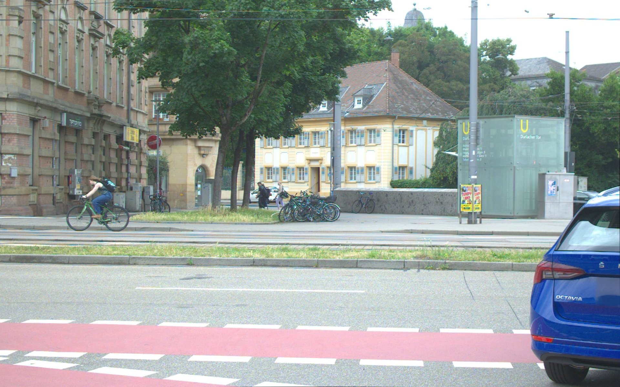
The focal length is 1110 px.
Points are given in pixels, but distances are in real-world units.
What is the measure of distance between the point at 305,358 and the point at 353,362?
41 cm

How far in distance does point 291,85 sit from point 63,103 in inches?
443

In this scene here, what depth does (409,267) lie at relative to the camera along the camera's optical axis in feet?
55.2

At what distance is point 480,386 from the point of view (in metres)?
8.06

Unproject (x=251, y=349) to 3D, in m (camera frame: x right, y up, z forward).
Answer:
(-0.50, -1.40, 9.75)

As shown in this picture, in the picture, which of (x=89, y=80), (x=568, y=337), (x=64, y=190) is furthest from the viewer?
(x=89, y=80)

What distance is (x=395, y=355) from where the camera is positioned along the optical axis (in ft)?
30.7

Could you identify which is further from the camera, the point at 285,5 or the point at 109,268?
the point at 285,5

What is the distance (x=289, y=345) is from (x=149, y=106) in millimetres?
49278

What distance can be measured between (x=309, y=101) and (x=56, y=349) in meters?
40.6

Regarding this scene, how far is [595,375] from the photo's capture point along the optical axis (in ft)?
22.4

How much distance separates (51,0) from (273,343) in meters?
31.5

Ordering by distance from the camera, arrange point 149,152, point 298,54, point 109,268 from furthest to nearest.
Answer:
point 149,152 > point 298,54 > point 109,268

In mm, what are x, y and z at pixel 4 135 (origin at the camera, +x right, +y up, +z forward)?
(-10102, 1799, 36788)

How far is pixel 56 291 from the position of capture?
552 inches

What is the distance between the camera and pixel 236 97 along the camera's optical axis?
38430mm

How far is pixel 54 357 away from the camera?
9148 millimetres

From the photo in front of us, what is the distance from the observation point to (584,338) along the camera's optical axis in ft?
22.4

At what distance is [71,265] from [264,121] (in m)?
27.4

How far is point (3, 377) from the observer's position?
8.29 meters

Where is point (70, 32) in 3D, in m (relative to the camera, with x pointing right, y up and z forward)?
(-9.36, 6.15, 43.58)

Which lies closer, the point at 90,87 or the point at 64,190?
the point at 64,190

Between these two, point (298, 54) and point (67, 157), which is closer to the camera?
point (298, 54)
